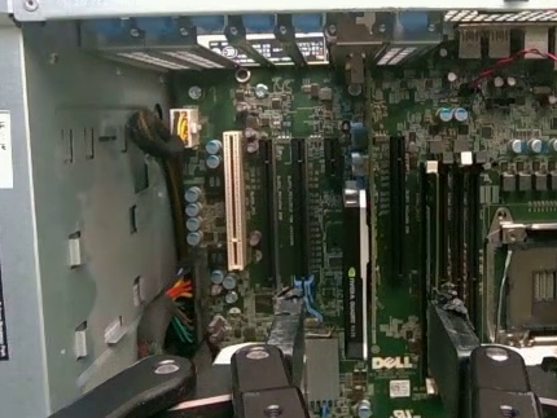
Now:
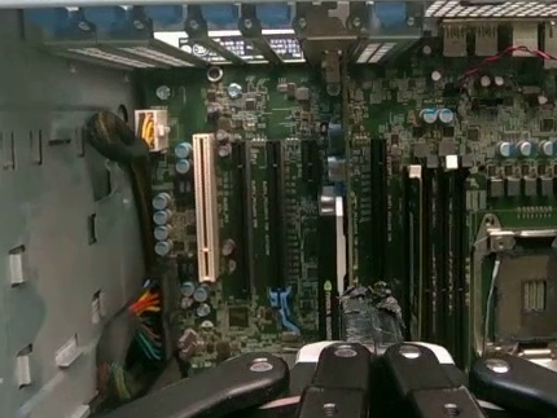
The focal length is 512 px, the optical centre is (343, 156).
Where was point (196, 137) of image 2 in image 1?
[226, 135]
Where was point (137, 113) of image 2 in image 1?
[172, 111]
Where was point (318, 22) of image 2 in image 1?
[346, 29]
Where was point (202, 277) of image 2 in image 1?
[231, 266]
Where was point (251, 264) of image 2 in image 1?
[277, 254]
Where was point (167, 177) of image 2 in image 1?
[198, 172]
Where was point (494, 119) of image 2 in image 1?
[506, 118]
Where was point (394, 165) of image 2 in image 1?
[411, 161]
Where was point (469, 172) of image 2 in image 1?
[483, 168]
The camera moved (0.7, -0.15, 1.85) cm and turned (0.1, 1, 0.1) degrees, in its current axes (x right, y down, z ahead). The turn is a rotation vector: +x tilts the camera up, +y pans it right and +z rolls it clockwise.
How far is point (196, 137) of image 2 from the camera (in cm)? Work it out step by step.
Match in image 1: (226, 135)
Lens distortion: small
Corrected for the turn = (226, 135) rotated by (-0.1, -1, -0.1) degrees = (217, 136)
Parallax in x = 217 − 196 = 21 px
Pixels from centre = 217 − 343 = -126 px
Depth = (focal length × move right − pixels from centre × move ahead) ÷ parallax = (512 × 0.7 − (-126) × 1.85) ÷ 21 = (358.4 − (-233.1)) ÷ 21 = 591.5 ÷ 21 = 28.2 cm
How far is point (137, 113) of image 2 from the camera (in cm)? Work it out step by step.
Match in image 1: (172, 111)
Lens distortion: small
Corrected for the turn = (172, 111) rotated by (-0.1, -1, -0.1) degrees = (162, 112)
Parallax in x = 162 − 137 = 25 px
Pixels from centre = 162 − 343 = -181 px
Depth = (focal length × move right − pixels from centre × move ahead) ÷ parallax = (512 × 0.7 − (-181) × 1.85) ÷ 25 = (358.4 − (-334.85)) ÷ 25 = 693.25 ÷ 25 = 27.7 cm
